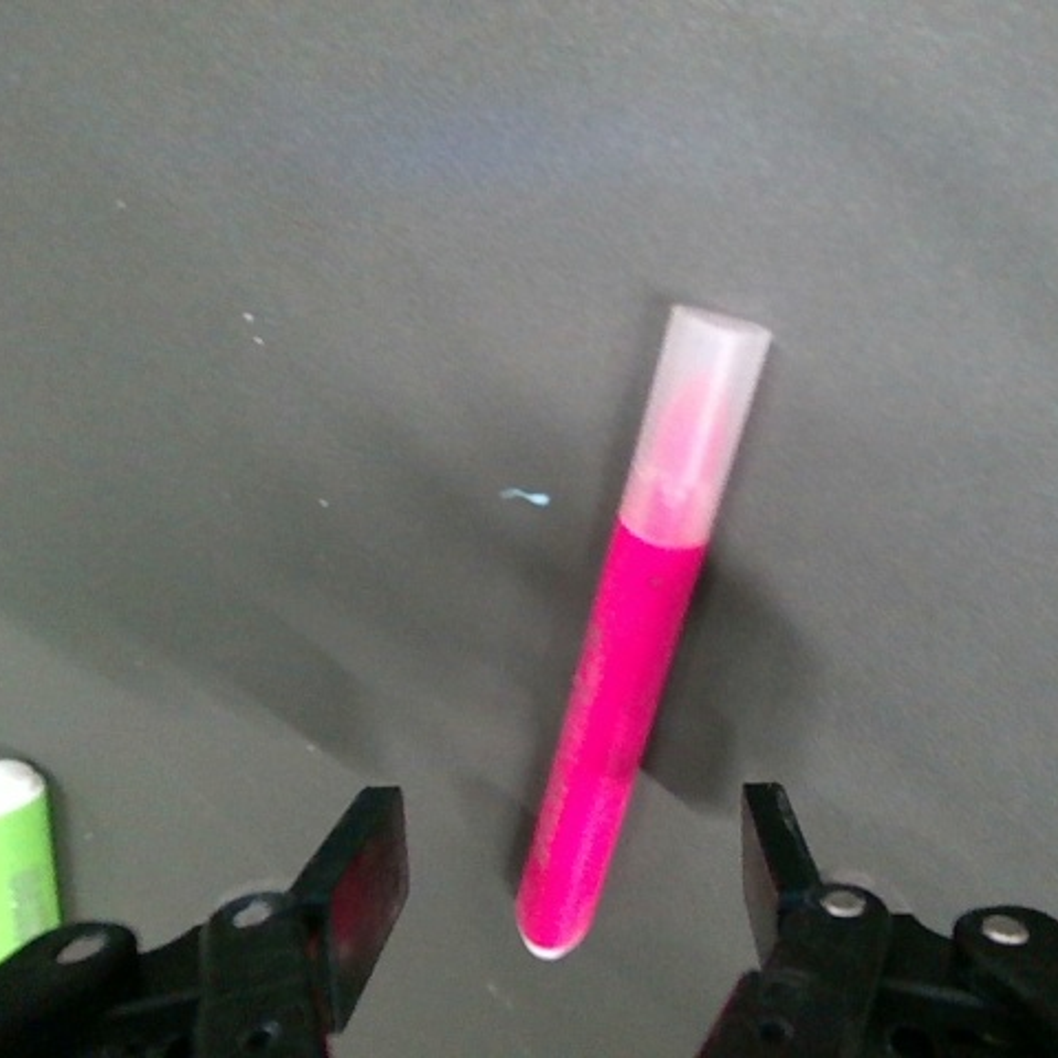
* **depth of the pink marker:** 0.13 meters
